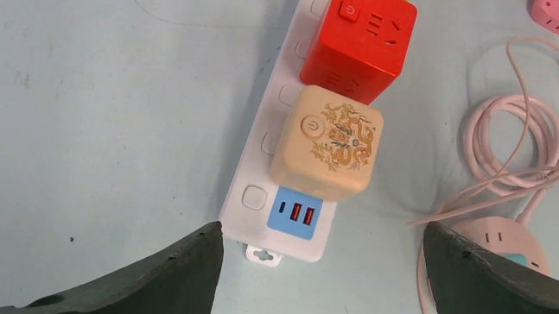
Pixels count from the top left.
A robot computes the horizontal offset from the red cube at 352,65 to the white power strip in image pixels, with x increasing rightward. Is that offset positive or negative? Negative
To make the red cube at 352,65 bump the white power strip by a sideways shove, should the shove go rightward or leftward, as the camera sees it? Leftward
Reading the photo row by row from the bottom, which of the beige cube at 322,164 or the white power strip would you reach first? The white power strip
